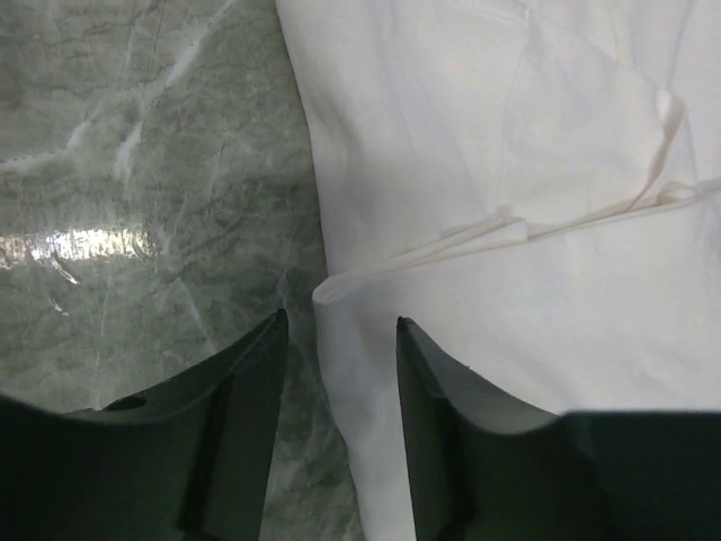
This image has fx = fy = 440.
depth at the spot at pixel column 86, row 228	6 inches
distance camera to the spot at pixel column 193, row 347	7 inches
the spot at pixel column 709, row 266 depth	10 inches
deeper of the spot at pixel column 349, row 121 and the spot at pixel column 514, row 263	The spot at pixel column 514, row 263
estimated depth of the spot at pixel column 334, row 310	7 inches
